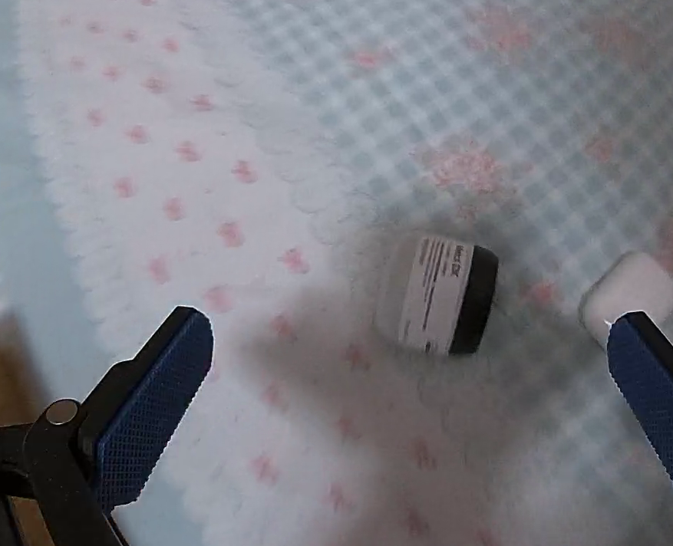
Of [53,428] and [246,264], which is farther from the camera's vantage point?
[246,264]

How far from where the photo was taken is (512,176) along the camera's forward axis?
0.257m

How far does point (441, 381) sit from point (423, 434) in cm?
2.9

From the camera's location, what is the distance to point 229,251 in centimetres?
26.1

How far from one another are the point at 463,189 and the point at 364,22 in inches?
5.55

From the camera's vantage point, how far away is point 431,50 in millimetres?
283

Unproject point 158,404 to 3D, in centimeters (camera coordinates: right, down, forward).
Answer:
(-3.8, 2.9, 9.2)

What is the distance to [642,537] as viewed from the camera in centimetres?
19.5

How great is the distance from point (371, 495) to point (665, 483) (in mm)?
164

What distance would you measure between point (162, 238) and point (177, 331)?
179mm

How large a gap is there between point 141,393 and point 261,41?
0.276m

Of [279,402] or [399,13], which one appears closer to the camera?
[279,402]

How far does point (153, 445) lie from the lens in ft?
0.292

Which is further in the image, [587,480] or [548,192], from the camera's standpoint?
[548,192]

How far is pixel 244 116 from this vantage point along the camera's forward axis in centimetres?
28.0

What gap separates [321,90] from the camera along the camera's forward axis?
0.281 m

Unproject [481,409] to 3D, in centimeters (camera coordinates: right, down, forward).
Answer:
(7.1, 7.2, 22.7)

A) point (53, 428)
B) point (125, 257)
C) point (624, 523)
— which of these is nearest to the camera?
point (53, 428)

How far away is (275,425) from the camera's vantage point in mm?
237

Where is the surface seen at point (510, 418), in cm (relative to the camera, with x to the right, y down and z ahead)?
(8.5, 7.8, 22.4)

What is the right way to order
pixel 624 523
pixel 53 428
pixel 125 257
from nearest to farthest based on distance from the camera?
1. pixel 53 428
2. pixel 624 523
3. pixel 125 257

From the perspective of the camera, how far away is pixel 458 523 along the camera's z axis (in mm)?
212

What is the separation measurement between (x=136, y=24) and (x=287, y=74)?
141 millimetres
